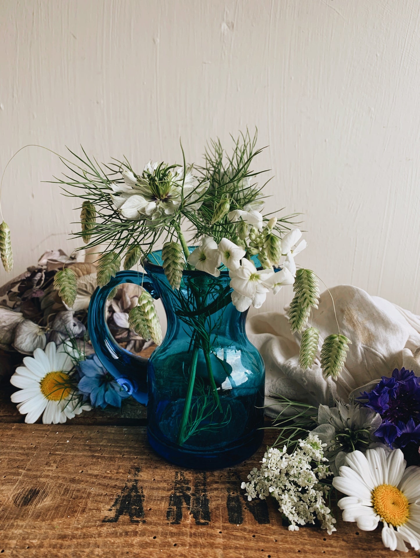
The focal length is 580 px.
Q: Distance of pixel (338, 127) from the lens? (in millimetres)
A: 400 mm
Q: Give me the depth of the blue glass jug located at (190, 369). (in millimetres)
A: 283 mm
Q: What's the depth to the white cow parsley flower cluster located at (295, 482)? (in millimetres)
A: 280 mm
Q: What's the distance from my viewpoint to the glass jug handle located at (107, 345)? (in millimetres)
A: 315 mm
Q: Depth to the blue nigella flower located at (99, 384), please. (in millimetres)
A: 347 mm
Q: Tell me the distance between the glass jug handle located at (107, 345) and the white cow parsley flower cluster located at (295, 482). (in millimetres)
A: 120 mm
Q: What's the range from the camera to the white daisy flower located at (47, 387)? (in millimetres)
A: 346 mm
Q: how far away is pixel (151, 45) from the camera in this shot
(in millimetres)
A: 393 mm
